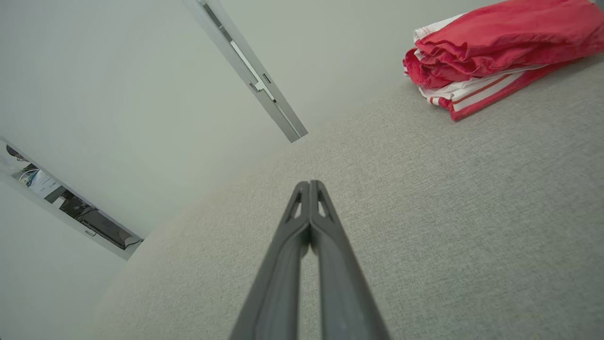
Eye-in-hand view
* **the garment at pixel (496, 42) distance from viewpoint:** 0.226 meters.
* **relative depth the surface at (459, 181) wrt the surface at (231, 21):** -0.453 meters.
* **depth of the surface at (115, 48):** 0.709 meters.
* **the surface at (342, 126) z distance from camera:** 0.436 meters.
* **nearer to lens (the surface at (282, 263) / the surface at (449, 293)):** The surface at (282, 263).
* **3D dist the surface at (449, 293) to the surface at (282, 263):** 0.162 meters.
